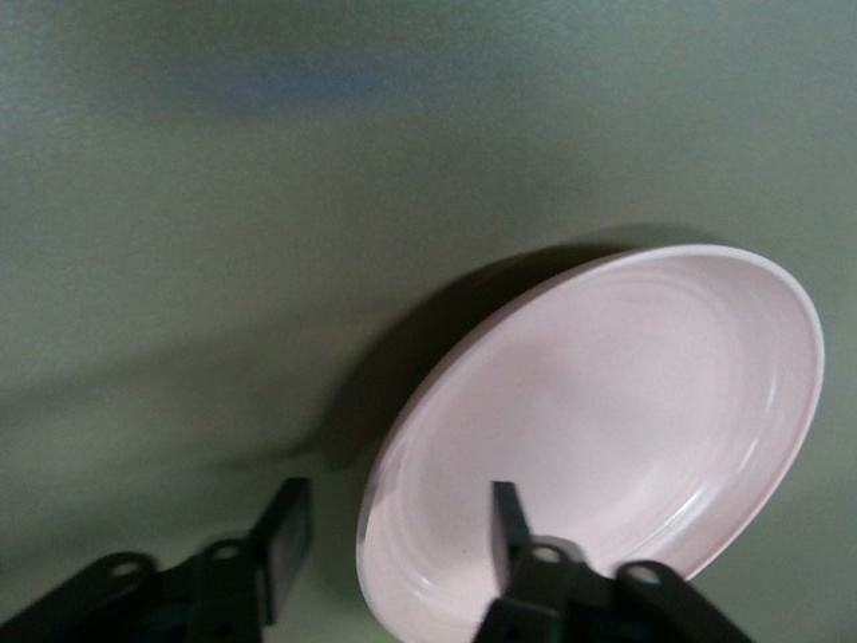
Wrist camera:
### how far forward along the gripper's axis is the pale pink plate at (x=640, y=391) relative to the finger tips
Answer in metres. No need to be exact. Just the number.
0.05

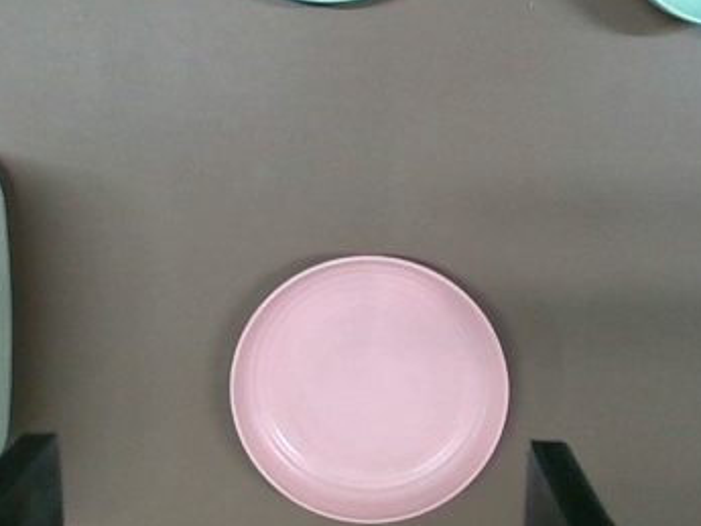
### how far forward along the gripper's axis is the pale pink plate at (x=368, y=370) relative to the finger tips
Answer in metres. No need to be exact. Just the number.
0.41

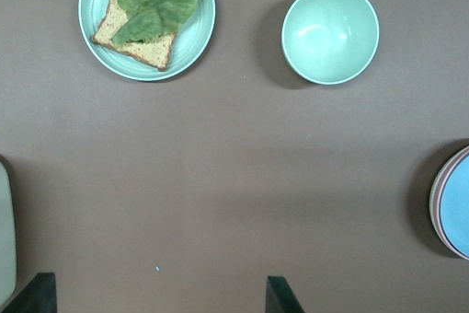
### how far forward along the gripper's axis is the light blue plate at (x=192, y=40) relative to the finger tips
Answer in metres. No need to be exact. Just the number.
0.39

